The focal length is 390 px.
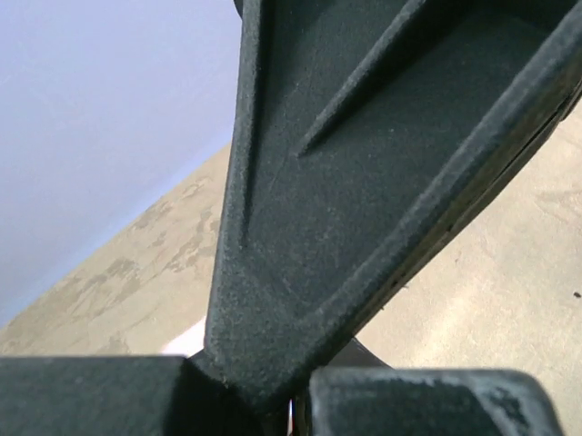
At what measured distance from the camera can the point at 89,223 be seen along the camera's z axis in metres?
0.622

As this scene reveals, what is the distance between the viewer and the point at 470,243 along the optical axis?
0.296 metres

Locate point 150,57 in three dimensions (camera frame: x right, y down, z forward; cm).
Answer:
(-21.0, -24.1, 60.1)

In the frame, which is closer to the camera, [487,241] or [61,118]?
[487,241]

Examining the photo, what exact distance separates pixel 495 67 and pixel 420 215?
26 millimetres

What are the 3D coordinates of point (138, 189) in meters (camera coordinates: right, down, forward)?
(-0.245, -0.046, 0.648)

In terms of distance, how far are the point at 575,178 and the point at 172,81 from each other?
56.0 cm

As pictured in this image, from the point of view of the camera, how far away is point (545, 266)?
253 millimetres

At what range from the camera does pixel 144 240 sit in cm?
55.0

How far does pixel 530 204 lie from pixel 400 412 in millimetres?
322

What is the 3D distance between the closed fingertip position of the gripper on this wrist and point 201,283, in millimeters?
289

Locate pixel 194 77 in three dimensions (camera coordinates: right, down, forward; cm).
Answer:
(-15.6, -22.7, 64.5)

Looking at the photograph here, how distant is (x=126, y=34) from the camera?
0.574 meters

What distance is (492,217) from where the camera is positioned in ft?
0.998

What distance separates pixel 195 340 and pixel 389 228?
0.343 meters

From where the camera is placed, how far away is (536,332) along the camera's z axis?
8.93 inches

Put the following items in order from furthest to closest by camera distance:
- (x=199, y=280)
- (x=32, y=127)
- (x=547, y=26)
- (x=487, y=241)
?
1. (x=32, y=127)
2. (x=199, y=280)
3. (x=487, y=241)
4. (x=547, y=26)

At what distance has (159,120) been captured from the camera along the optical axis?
634mm

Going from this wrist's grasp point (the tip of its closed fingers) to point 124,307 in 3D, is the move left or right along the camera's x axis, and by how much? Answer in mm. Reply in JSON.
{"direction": "left", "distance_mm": 190}

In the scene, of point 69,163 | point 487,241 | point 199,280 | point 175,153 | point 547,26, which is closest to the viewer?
point 547,26

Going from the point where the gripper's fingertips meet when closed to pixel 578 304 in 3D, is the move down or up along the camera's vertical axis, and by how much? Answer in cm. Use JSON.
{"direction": "down", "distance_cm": 2.7}

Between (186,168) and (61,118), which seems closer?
(61,118)

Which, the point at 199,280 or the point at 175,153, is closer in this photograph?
the point at 199,280

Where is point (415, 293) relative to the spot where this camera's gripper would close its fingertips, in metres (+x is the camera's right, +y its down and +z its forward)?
(0.091, 0.031, 0.139)

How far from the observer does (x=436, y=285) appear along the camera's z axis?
0.930 feet

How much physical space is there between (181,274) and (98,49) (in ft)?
1.149
